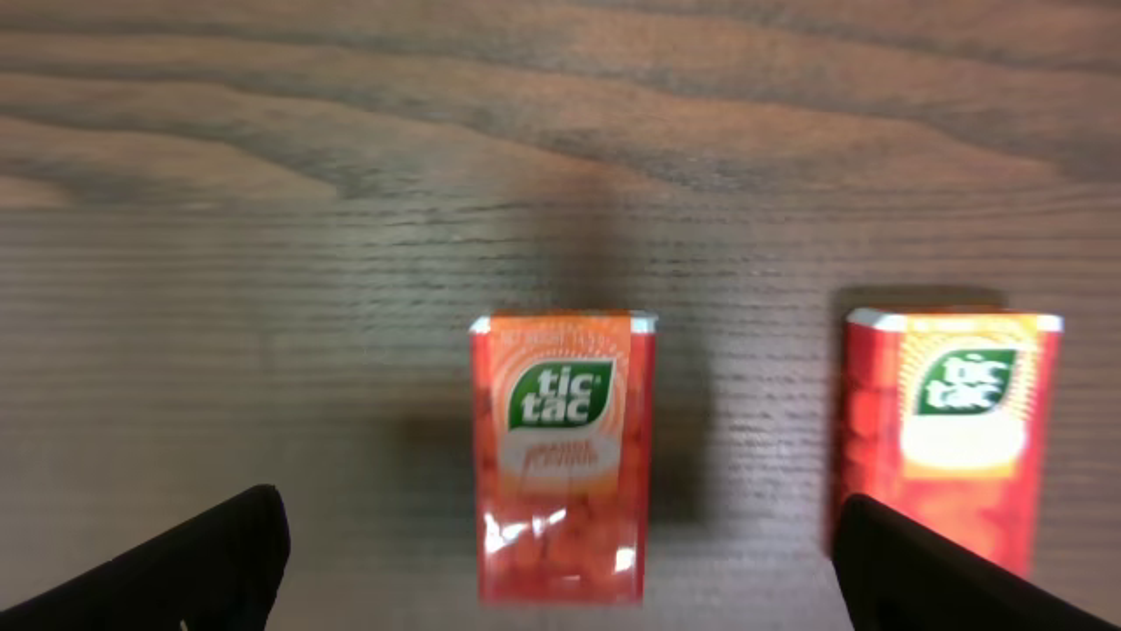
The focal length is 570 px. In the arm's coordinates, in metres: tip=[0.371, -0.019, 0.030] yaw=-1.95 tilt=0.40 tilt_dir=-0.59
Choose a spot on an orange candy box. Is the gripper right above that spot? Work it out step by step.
Orange candy box: pixel (563, 361)
Going straight down, the gripper lands at: (547, 484)
Offset right in the picture ≈ 0.003 m
Offset up in the picture ≈ 0.025 m
Picture right, in the arm's axes = (cos(yaw), sin(yaw)) = (cos(-1.95), sin(-1.95)) = (-0.370, -0.929)
Picture up, in the arm's axes = (-sin(yaw), cos(yaw)) = (0.929, -0.370)
Move = offset right · picture right + offset up · picture up = 0.003 · (-0.370, -0.929) + 0.025 · (0.929, -0.370) = (0.022, -0.012) m
Target = tip + move = (0.371, -0.019) + (0.022, -0.012) = (0.393, -0.031) m
Length of the move = √(0.022² + (-0.012)²) = 0.025 m
Lined up (within 0.02 m)? 0.025 ≥ 0.02, so no
